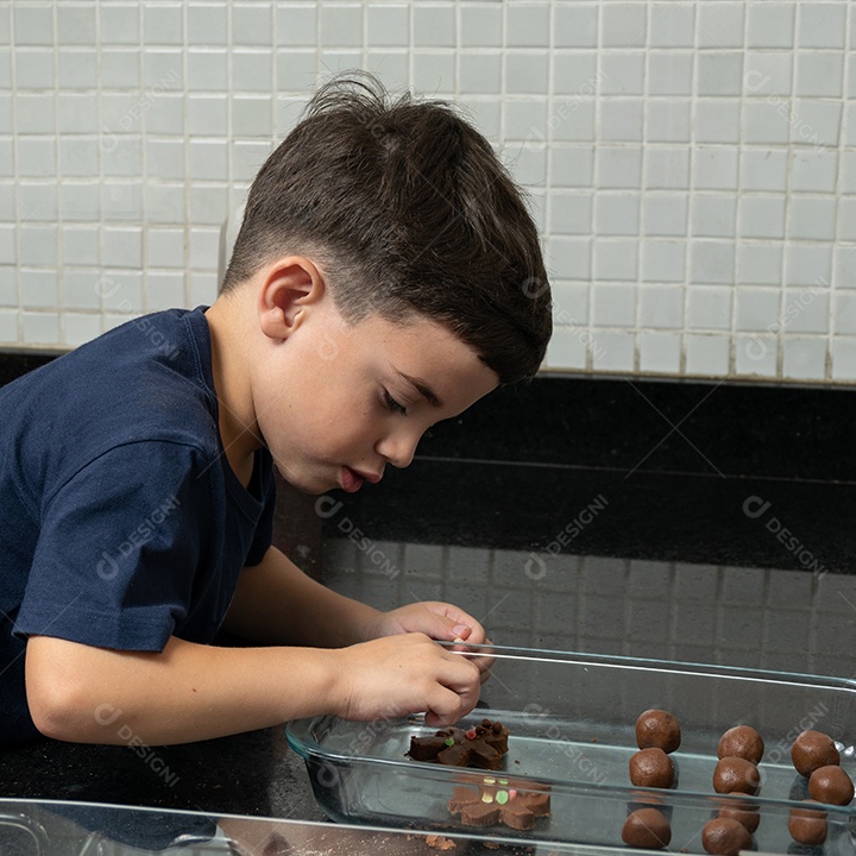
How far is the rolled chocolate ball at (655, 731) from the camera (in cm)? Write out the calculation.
Edge pixels: (635, 732), (681, 732)
Physical size: about 3.1 cm
Size in the image = 681 - 635 = 46 px
Focal length: about 1300 px
Depth = focal length * physical size / size in the image = 1300 * 3.1 / 46 = 87.6 cm
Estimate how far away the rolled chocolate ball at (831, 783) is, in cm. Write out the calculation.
Edge pixels: (807, 786), (853, 786)
Physical size: about 2.8 cm
Size in the image = 853 - 807 = 46 px
Depth = focal length * physical size / size in the image = 1300 * 2.8 / 46 = 79.1 cm
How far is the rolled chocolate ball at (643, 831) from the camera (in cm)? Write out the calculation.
Edge pixels: (621, 828), (671, 828)
Physical size: about 2.7 cm
Size in the image = 671 - 621 = 50 px
Depth = focal length * physical size / size in the image = 1300 * 2.7 / 50 = 70.2 cm
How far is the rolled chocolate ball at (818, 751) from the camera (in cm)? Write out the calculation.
Edge pixels: (792, 761), (835, 744)
Physical size: about 3.0 cm
Size in the image = sqrt((835 - 792)^2 + (761 - 744)^2) = 46 px
Depth = focal length * physical size / size in the image = 1300 * 3.0 / 46 = 84.8 cm
